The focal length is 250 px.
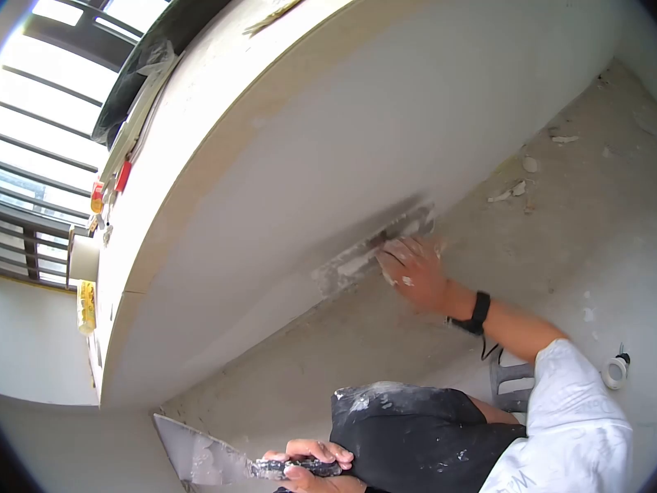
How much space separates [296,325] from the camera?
0.74m

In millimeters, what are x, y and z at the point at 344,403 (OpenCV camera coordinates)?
(18, 199, 274)

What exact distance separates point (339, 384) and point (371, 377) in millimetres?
110

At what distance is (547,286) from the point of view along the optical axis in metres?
0.41

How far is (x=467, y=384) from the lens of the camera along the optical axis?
1.561 ft

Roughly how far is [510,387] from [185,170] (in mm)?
638

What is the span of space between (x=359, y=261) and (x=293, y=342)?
460 mm

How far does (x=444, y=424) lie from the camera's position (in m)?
0.21

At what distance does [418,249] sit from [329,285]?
148 mm

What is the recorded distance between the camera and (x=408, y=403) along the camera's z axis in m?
0.24

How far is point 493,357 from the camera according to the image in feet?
1.41

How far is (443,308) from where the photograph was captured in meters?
0.35

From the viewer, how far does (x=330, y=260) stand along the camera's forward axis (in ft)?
1.22

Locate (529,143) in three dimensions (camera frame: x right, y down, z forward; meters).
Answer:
(0.508, -0.263, 0.448)

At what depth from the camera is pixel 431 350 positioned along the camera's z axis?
0.54 m

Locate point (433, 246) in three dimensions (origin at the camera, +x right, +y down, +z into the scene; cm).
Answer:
(15.2, 0.1, 34.6)
